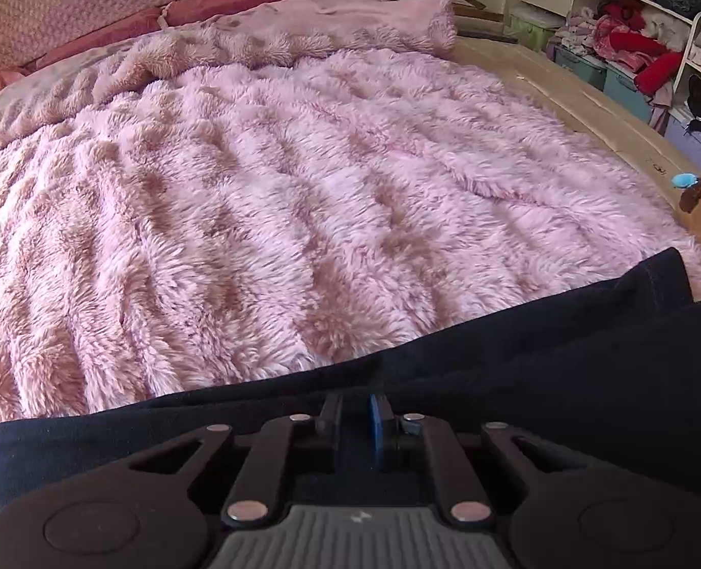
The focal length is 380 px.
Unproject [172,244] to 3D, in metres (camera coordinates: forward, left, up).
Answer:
(0.243, 0.124, 0.029)

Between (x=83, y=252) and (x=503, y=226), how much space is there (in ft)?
1.046

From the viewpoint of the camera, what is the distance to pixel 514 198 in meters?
0.267

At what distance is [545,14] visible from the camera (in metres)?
1.600

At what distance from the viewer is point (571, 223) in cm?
24.3

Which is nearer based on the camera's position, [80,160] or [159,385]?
[159,385]

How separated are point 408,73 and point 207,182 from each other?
0.323 m

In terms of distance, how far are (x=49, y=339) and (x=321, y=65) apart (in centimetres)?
51.8

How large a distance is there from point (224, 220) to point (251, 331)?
4.24 inches

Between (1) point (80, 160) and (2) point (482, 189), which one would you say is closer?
(2) point (482, 189)

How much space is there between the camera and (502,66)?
2.390 ft

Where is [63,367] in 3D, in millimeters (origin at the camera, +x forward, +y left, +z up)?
(183, 180, -48)

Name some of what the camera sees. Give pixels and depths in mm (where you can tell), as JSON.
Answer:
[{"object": "pants", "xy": [562, 357]}, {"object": "blanket", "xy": [256, 200], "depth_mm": 278}]

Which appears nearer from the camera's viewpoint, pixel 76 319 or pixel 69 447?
pixel 69 447

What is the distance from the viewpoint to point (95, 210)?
0.283 meters

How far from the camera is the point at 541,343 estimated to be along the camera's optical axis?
0.169m

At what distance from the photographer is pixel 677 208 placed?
0.414m

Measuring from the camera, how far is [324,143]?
330mm
